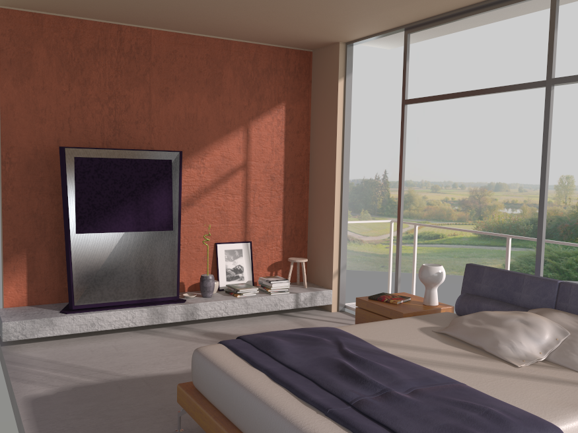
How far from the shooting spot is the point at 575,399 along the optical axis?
293cm

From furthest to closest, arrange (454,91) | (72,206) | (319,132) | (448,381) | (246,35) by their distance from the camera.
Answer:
(454,91) → (319,132) → (246,35) → (72,206) → (448,381)

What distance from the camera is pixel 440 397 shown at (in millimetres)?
2819

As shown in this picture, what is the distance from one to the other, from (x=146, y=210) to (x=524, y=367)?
3873 millimetres

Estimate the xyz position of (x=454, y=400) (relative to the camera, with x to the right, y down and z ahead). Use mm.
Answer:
(785, 871, 2776)

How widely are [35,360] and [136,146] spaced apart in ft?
7.84

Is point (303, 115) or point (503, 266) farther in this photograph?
point (503, 266)

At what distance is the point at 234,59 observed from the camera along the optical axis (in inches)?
265

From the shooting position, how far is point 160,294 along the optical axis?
5.99 m

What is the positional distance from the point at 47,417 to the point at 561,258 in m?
22.3

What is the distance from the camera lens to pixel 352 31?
6.21 meters

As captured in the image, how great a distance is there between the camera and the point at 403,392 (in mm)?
2875

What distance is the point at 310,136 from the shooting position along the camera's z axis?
288 inches

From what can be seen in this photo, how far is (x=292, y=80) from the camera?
23.4ft

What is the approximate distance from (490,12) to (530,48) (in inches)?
742

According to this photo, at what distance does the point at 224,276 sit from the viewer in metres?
6.79

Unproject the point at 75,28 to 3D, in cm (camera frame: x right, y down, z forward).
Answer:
(-213, -188, 584)

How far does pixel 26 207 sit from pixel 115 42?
1913 millimetres

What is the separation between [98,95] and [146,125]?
0.57 metres

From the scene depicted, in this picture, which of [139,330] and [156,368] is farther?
[139,330]

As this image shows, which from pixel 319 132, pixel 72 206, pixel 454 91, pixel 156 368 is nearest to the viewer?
pixel 156 368

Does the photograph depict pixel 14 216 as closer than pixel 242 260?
Yes

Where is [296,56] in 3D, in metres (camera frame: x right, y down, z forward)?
(0.09, -1.95, 7.13)
